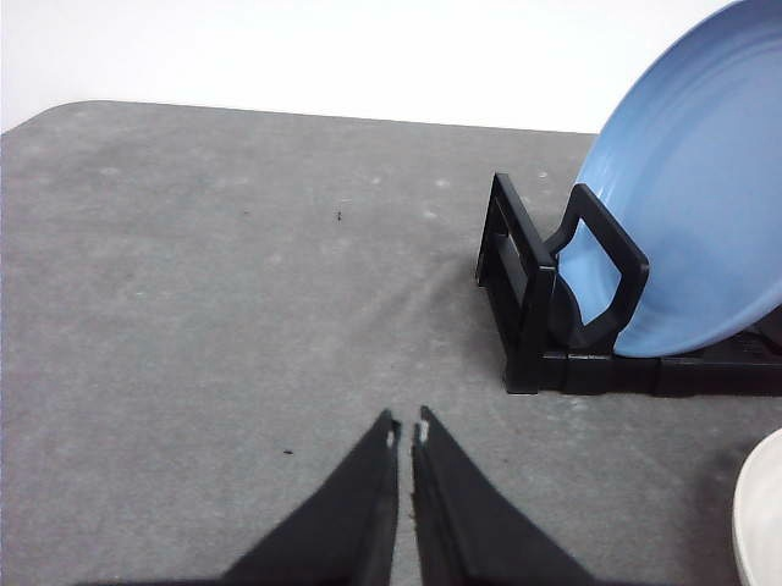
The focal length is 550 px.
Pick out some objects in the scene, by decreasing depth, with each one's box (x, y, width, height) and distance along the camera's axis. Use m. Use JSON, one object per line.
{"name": "blue plate", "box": [560, 0, 222, 356], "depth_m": 0.327}
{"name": "black dish rack", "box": [477, 173, 305, 224], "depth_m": 0.302}

